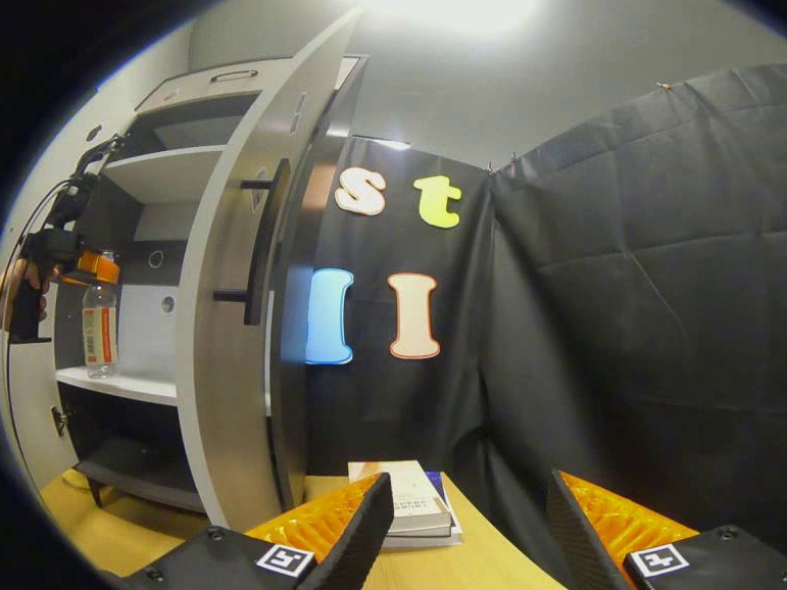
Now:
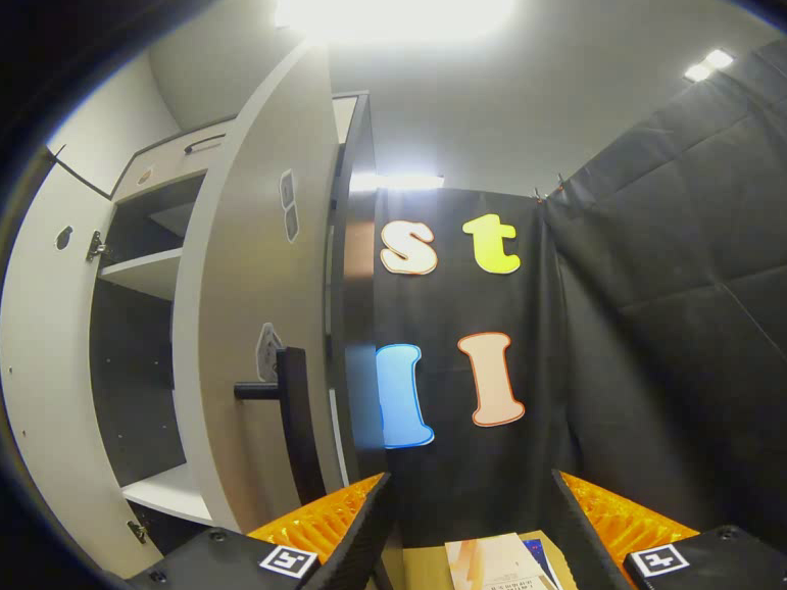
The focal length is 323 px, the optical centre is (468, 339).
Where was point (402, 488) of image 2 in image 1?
[315, 405]
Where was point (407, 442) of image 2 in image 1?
[327, 359]
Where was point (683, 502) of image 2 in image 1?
[577, 448]
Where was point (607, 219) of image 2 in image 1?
[544, 193]
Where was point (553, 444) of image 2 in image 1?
[464, 388]
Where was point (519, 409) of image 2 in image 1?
[434, 348]
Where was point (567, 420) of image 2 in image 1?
[478, 366]
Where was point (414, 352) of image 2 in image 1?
[347, 278]
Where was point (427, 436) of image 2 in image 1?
[345, 356]
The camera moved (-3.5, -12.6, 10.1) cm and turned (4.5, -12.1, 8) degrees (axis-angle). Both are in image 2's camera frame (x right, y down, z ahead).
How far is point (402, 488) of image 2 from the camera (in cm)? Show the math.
Same point in image 1: (315, 405)
Lens distortion: too large to triangulate
Depth by eye ≈ 77.2 cm
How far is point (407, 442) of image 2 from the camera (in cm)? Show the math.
Same point in image 1: (327, 359)
Lens distortion: too large to triangulate
Depth by eye ≈ 75.3 cm
